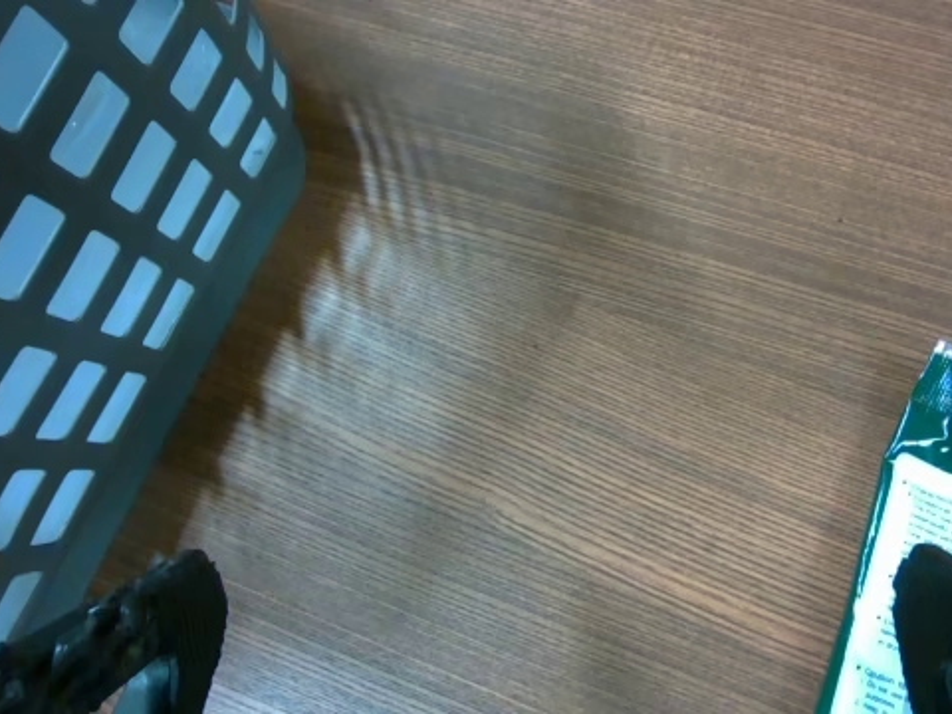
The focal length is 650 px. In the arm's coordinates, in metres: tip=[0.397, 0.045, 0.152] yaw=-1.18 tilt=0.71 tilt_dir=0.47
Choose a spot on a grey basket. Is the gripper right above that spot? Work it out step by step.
Grey basket: at (116, 151)
Spot straight below the gripper: (586, 548)
Gap right in the image ≈ -0.130 m
Gap up in the image ≈ 0.109 m
Image right, in the arm's axes = (cos(yaw), sin(yaw)) = (cos(-1.18), sin(-1.18)) = (0.381, -0.925)
Image up, in the arm's axes = (-sin(yaw), cos(yaw)) = (0.925, 0.381)
Move = gap right × image right + gap up × image up = -0.130 × (0.381, -0.925) + 0.109 × (0.925, 0.381) = (0.051, 0.162) m
Target = tip + move = (0.397, 0.045) + (0.051, 0.162) = (0.448, 0.207) m
Length of the move = √(0.051² + 0.162²) = 0.170 m
Lined up (within 0.02 m)? 0.170 ≥ 0.02, so no
